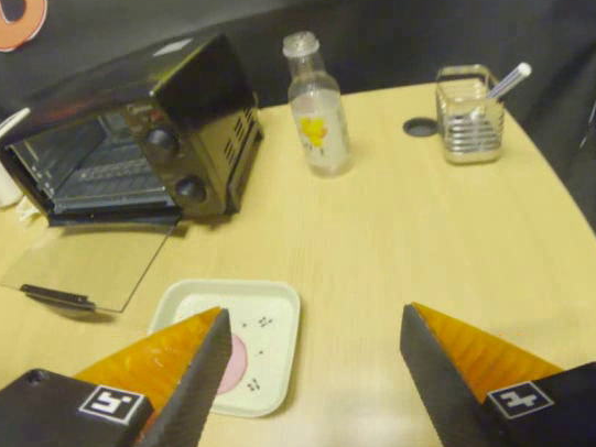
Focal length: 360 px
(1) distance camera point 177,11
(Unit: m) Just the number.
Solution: 0.592
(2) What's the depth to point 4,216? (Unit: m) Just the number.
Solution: 0.667
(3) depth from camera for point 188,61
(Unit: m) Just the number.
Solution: 0.370
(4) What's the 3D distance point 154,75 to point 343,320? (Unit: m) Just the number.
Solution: 0.354
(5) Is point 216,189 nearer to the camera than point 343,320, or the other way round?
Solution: point 343,320
